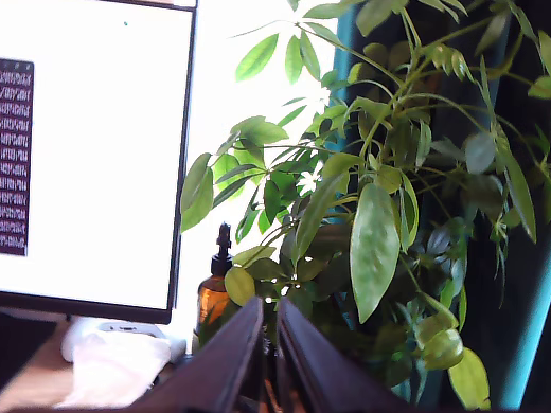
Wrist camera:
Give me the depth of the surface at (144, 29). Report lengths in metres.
0.480 m

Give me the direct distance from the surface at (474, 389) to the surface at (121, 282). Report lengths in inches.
14.5 in

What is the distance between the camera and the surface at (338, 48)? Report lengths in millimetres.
630 mm

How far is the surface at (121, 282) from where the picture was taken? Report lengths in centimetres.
52.0 cm

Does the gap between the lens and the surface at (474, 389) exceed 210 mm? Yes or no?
yes

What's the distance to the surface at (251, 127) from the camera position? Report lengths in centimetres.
53.9 cm

